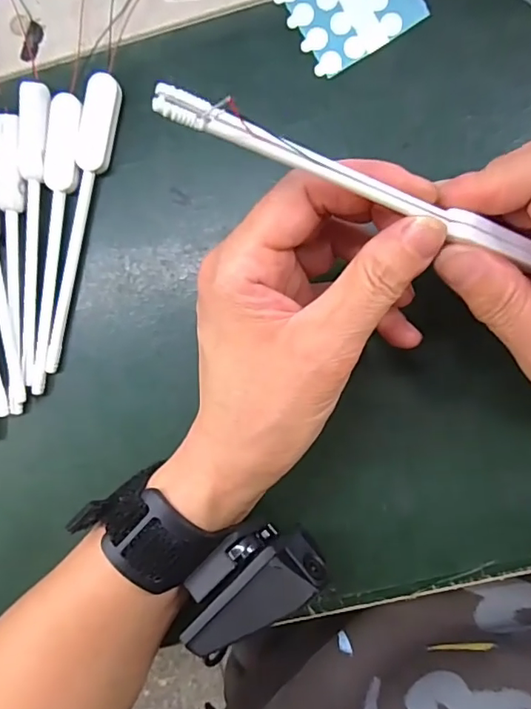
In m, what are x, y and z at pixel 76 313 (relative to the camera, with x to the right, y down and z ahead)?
(-0.096, -0.021, 0.280)

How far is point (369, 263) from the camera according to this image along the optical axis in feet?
0.595

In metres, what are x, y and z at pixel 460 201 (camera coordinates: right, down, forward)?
(0.067, -0.052, 0.181)

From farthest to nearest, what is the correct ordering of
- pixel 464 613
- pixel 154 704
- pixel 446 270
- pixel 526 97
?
pixel 154 704 → pixel 464 613 → pixel 526 97 → pixel 446 270

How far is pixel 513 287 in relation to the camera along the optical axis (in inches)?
7.19

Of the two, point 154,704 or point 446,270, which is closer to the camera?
point 446,270

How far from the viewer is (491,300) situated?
0.187 m

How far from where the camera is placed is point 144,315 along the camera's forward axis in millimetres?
276

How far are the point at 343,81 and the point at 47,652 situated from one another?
0.286m

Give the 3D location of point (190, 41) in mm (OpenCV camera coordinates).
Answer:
(-36, -153, 271)

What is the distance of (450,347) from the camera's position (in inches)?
10.08

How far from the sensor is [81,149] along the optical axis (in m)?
0.270

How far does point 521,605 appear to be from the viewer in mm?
312

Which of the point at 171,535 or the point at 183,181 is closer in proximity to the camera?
the point at 171,535

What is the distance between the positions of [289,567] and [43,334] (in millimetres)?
169

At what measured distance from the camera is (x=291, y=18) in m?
0.265

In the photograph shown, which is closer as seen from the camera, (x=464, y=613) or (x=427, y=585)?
(x=427, y=585)

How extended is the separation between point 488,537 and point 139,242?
229 mm

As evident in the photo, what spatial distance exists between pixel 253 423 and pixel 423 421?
0.364 feet

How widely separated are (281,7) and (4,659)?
12.59 inches

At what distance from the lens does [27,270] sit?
27.8cm

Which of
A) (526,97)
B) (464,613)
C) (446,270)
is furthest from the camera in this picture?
(464,613)

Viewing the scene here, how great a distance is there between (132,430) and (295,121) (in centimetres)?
17.5
